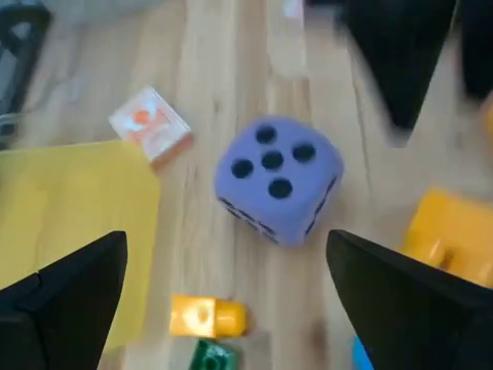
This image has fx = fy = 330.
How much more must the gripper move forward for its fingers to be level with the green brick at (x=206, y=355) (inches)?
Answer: 4.1 inches
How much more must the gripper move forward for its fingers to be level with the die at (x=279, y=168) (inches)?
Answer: 5.4 inches
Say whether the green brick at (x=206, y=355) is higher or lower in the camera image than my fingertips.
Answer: Lower
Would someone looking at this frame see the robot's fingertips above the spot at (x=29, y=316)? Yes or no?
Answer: Yes
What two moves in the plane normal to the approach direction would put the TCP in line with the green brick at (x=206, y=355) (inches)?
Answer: Left: 0.2 inches and down: 6.2 inches
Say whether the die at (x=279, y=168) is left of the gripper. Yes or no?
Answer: No
